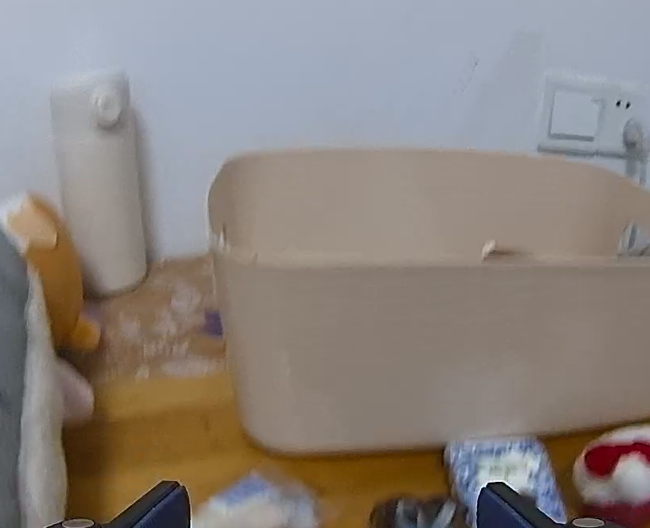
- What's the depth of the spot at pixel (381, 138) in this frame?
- Roughly 568 millimetres
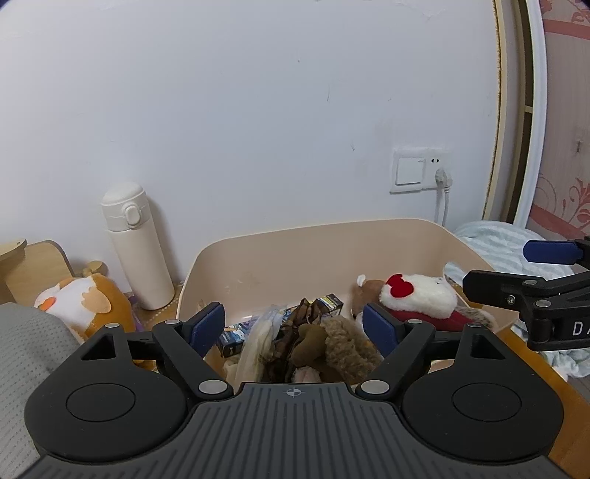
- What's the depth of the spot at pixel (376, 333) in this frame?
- Roughly 119 millimetres
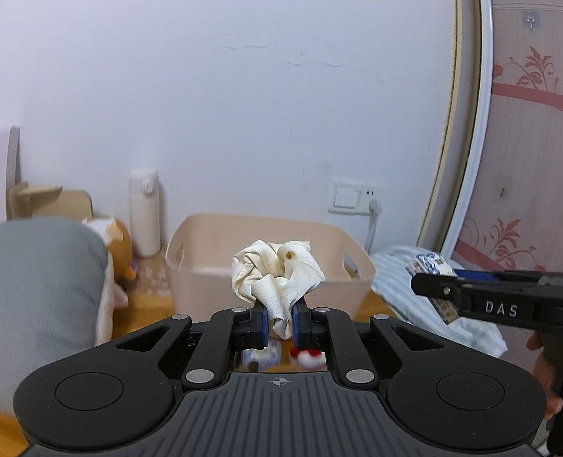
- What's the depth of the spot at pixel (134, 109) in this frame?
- Roughly 462 millimetres
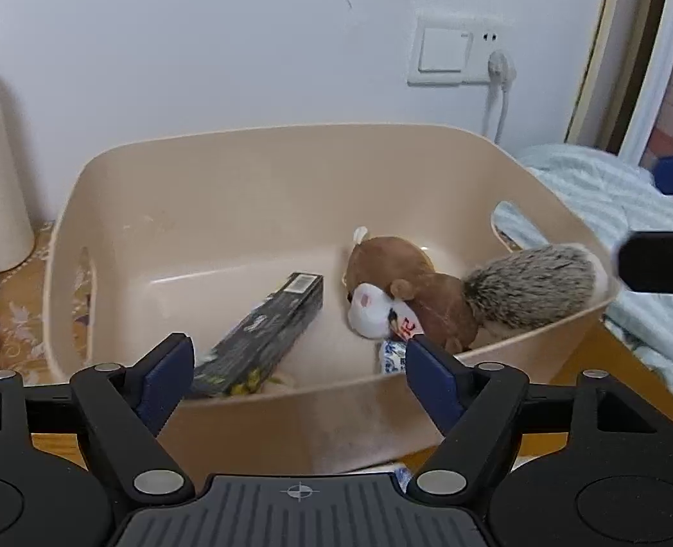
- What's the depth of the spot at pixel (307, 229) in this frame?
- Roughly 380 millimetres
